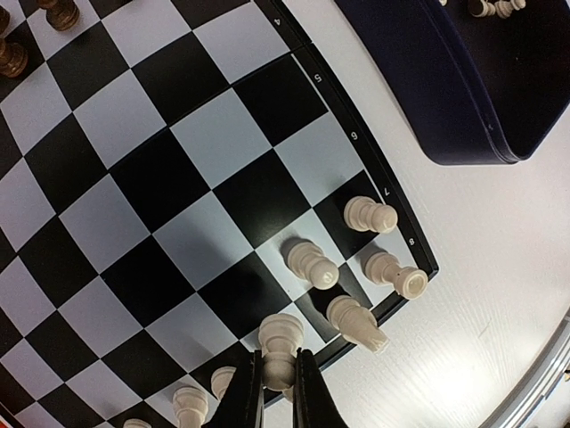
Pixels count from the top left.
Operator: Compute the depth of pixel (x=64, y=180) in camera coordinates.
Options: 0.11 m | 0.06 m
Robot: 0.11 m
Operator: Kindly provide the distance between pixel (x=64, y=180) and pixel (x=148, y=354).
Options: 0.01 m | 0.02 m | 0.04 m | 0.09 m
Robot: 0.09 m
Operator: From the camera's point of view, which is nearer: pixel (x=148, y=354) or pixel (x=538, y=156)?
Options: pixel (x=148, y=354) | pixel (x=538, y=156)
Robot: pixel (x=148, y=354)
Operator: Estimate the distance between the camera and pixel (x=102, y=279).
Options: 0.06 m | 0.22 m | 0.12 m | 0.43 m
Robot: 0.12 m
Operator: Estimate the camera's range to pixel (x=47, y=26).
Options: 0.02 m | 0.10 m | 0.20 m | 0.05 m
Robot: 0.10 m
Operator: How do pixel (x=396, y=374) and pixel (x=147, y=237) compare, which is closer to the camera?
Options: pixel (x=396, y=374) | pixel (x=147, y=237)
Robot: pixel (x=147, y=237)
